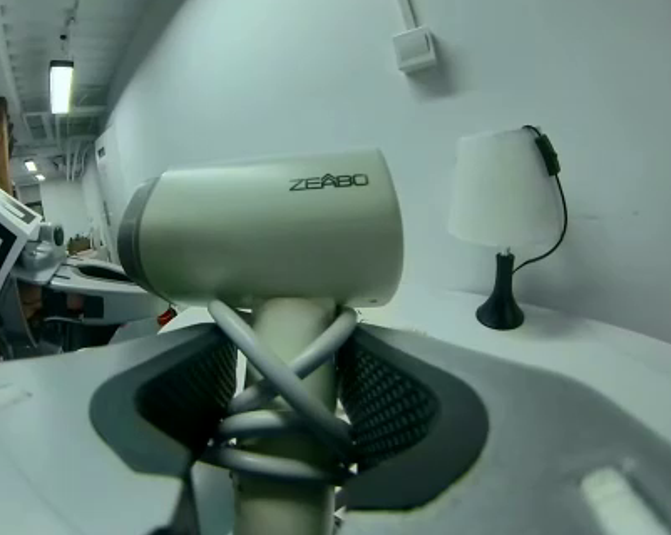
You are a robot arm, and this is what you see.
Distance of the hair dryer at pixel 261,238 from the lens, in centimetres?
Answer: Around 8.3cm
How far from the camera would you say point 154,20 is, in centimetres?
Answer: Around 89.4cm
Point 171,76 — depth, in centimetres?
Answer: Around 97.4cm
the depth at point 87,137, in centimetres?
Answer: Around 237.9cm
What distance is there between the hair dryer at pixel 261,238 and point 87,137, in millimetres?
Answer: Around 4730mm
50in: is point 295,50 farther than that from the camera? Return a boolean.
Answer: False
